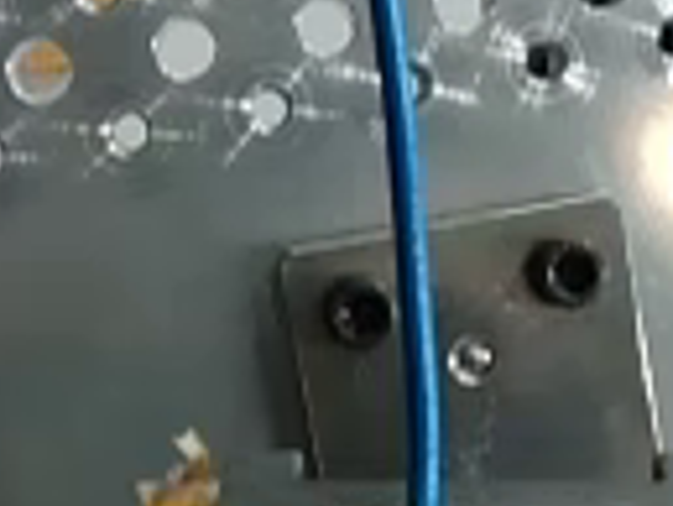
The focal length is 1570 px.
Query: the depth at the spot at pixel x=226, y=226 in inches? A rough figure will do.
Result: about 9 in
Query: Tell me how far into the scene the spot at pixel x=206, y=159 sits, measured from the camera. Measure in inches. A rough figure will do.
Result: about 9 in
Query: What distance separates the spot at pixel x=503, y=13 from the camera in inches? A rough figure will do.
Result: about 9 in
